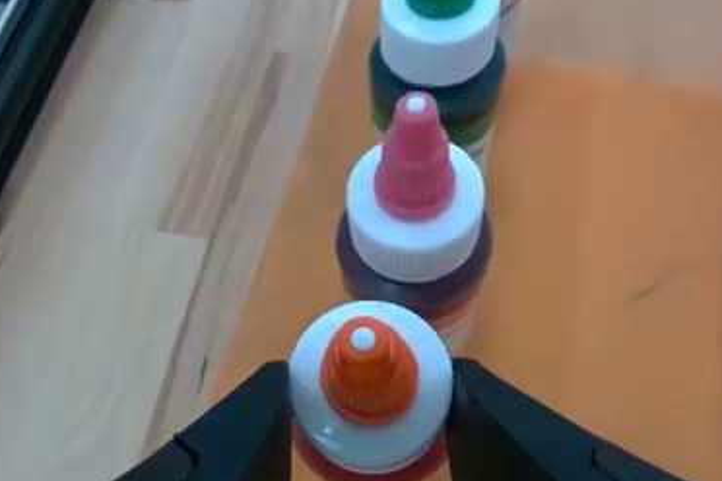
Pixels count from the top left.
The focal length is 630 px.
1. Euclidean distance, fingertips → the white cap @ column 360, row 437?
0.014 m
